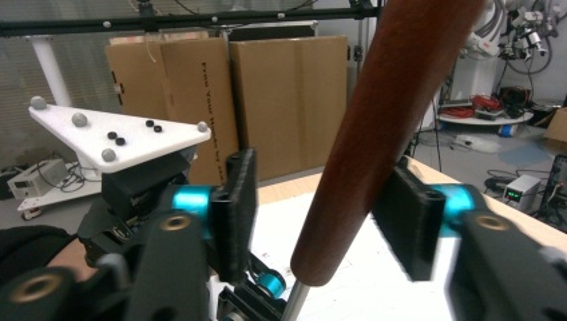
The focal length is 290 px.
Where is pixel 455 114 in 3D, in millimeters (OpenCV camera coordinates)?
(1632, -434, 2746)

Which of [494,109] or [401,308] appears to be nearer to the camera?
[401,308]

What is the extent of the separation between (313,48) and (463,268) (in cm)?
195.5

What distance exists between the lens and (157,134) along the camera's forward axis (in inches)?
6.40

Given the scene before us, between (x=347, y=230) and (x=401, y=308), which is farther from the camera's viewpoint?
(x=401, y=308)

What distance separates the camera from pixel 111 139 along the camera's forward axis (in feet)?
0.493

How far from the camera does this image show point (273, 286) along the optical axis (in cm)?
16.6

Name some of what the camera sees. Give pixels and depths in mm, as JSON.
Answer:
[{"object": "brown cardboard box", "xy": [288, 100], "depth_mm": 1919}]

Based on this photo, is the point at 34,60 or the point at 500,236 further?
the point at 34,60

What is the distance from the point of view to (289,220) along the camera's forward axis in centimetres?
50.5

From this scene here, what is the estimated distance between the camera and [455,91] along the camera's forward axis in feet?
9.774

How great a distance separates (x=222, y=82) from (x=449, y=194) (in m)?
1.706

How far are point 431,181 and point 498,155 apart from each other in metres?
2.115

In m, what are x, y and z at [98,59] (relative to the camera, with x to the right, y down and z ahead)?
(-1.458, -0.791, 2.269)

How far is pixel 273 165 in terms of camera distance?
2.040 m

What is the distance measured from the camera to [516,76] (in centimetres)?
294.8

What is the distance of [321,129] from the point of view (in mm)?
2096

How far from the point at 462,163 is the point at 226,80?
1.795 meters
